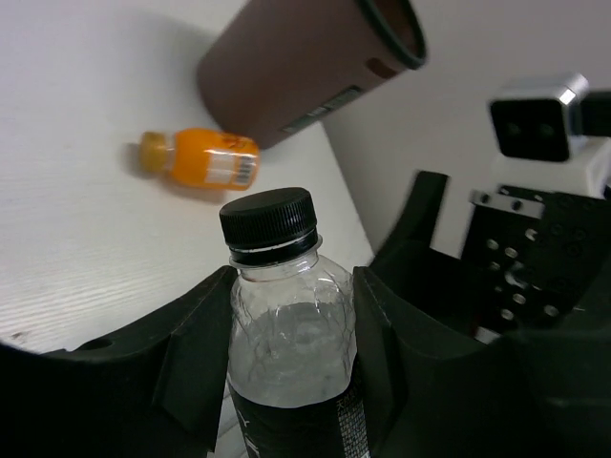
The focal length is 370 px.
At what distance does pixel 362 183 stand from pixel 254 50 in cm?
37.9

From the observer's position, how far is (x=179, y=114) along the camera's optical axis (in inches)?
17.47

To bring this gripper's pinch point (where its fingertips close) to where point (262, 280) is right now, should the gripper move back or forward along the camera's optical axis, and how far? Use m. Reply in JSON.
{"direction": "back", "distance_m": 0.026}

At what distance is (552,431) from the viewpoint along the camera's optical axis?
3.0cm

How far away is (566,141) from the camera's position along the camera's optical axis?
0.18 metres

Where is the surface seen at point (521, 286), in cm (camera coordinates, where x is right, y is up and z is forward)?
(11.5, -2.8, 20.0)

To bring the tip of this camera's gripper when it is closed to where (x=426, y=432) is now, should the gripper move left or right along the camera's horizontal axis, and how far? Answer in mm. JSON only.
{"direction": "right", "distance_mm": 25}

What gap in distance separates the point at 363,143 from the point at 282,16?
0.38 metres

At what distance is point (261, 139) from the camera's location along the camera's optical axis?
19.81 inches

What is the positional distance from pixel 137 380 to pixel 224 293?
6.2 centimetres

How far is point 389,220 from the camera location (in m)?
0.71

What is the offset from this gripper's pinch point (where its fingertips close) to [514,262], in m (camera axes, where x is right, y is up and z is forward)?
(0.119, 0.001, 0.054)

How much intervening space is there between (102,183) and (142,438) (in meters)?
0.33

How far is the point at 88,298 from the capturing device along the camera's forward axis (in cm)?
30.3

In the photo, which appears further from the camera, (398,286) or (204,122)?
(204,122)

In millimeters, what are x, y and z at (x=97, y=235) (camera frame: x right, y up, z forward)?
(-185, -1, 325)

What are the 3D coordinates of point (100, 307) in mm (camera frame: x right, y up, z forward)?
(-173, -61, 308)

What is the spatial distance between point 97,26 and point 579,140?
1.490 ft

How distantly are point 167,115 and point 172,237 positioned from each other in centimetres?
14.8

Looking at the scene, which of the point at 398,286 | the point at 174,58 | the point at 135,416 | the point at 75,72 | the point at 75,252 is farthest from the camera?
the point at 174,58

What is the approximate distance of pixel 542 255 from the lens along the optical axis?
192 mm

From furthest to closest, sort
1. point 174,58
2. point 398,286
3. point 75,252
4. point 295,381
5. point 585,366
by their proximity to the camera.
point 174,58
point 75,252
point 398,286
point 295,381
point 585,366

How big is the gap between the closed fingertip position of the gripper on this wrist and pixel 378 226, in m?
0.60

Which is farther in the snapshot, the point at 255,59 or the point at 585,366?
the point at 255,59

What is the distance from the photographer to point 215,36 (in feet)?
1.78

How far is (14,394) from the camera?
4.1 cm

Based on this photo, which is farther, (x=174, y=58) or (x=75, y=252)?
(x=174, y=58)
